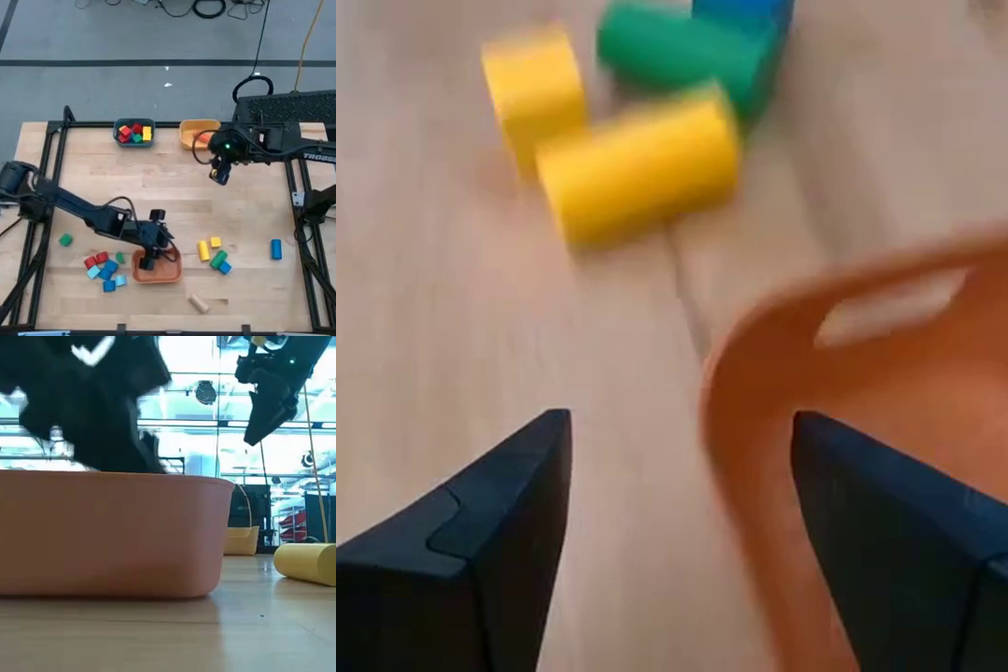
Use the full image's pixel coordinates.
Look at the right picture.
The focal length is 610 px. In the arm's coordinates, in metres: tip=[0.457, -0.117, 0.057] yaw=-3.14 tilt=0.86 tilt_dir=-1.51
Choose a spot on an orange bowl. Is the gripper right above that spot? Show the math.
Orange bowl: pixel (958, 430)
Where the gripper would land: (681, 522)
Offset right in the image: about 0.075 m
Offset up in the image: about 0.022 m
Image right, in the arm's axes = (cos(yaw), sin(yaw)) = (cos(-3.14), sin(-3.14)) = (-1.000, -0.002)
Image up, in the arm's axes = (-sin(yaw), cos(yaw)) = (0.002, -1.000)
Move = offset right * image right + offset up * image up = 0.075 * (-1.000, -0.002) + 0.022 * (0.002, -1.000) = (-0.075, -0.022) m
Goal = tip + move = (0.457, -0.117) + (-0.075, -0.022) = (0.382, -0.139) m
Length of the move = sqrt((-0.075)^2 + (-0.022)^2) = 0.078 m
Lined up (within 0.02 m)? 0.078 >= 0.02, so no
